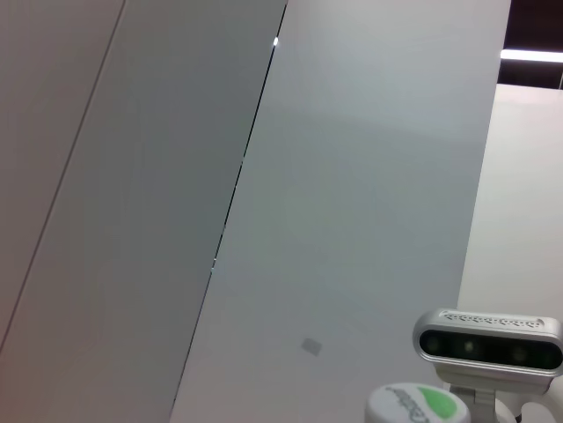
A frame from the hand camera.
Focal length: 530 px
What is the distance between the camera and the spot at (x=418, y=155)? ~89.8 cm.
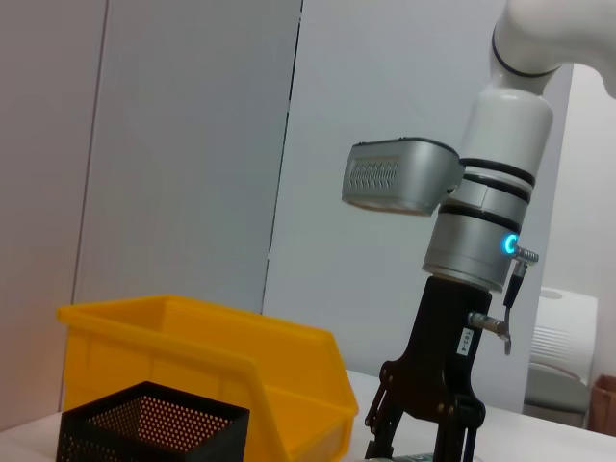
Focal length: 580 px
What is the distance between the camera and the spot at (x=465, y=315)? ~39.2 cm.
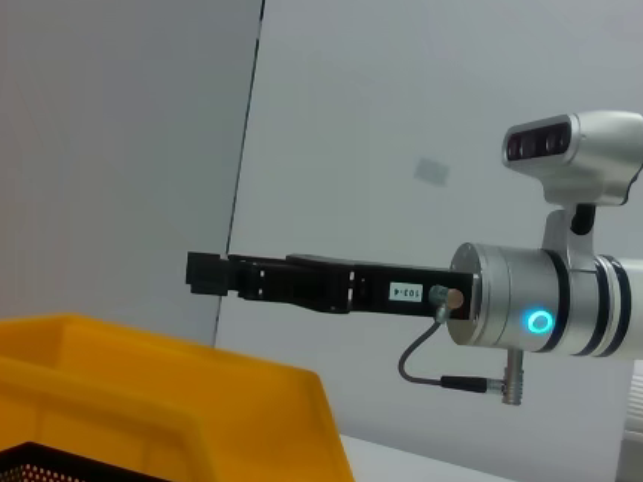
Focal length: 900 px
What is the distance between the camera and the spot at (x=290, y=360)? ~91.4 cm.
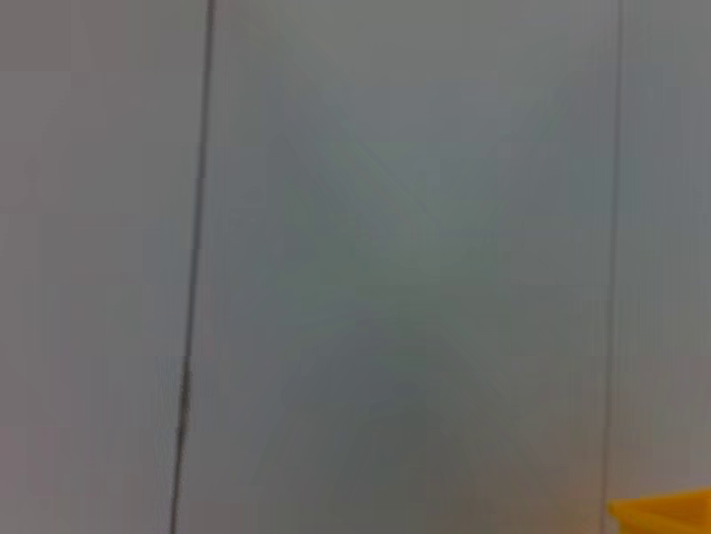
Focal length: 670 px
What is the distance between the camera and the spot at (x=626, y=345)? ~64.1 cm.
